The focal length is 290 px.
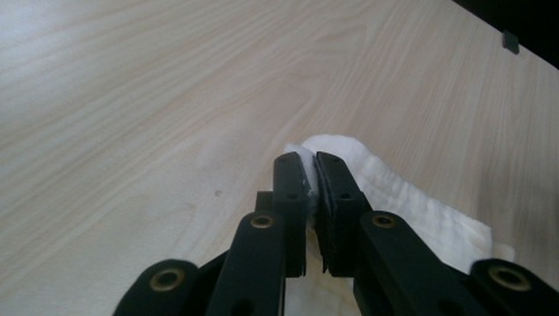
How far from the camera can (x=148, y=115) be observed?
160 mm

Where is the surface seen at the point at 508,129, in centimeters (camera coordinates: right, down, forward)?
(21.2, -2.7, 26.3)

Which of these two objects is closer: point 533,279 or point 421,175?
point 533,279

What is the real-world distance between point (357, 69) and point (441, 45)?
0.136 metres

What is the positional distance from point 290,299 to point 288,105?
0.390 feet

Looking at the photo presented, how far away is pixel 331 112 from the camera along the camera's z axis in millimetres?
204

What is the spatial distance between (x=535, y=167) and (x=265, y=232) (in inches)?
11.36

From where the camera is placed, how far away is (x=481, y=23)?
37.6cm

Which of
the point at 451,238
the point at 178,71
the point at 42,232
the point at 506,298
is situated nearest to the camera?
the point at 506,298

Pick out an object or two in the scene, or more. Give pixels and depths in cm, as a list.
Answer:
- cloth [410, 203]: 16.7 cm
- table [164, 99]: 16.8 cm

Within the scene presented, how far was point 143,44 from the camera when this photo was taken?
184mm

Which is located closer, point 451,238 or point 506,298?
point 506,298

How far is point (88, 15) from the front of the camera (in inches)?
7.21

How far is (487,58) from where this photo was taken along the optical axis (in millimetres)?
326

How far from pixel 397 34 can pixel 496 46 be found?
161 mm

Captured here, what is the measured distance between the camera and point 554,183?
24.3cm

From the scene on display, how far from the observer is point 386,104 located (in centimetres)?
22.8

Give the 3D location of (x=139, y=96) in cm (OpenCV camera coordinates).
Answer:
(-8.1, -3.5, 16.4)
